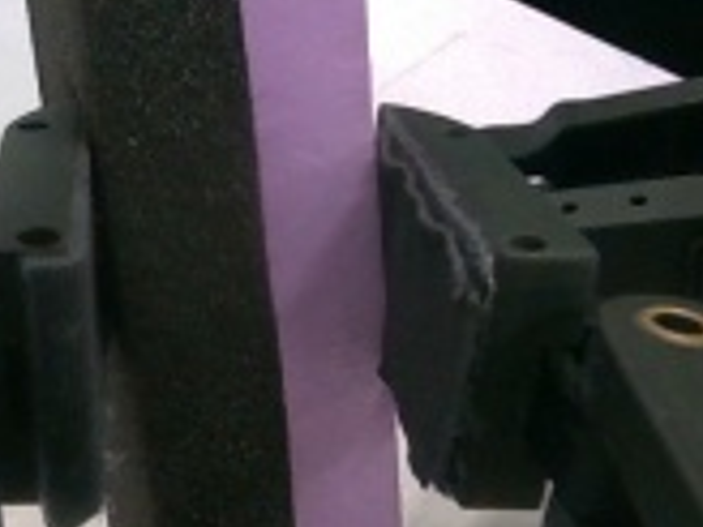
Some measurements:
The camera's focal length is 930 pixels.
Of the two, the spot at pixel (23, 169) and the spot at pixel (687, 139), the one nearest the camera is the spot at pixel (23, 169).
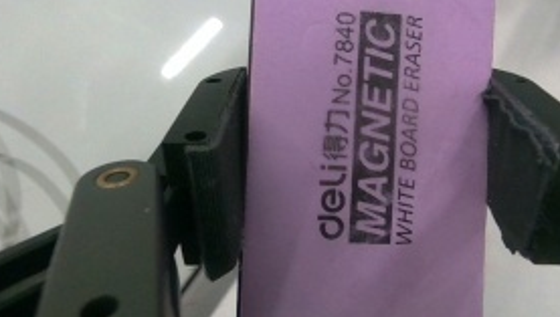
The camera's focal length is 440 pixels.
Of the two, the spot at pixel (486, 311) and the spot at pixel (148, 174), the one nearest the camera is the spot at pixel (148, 174).
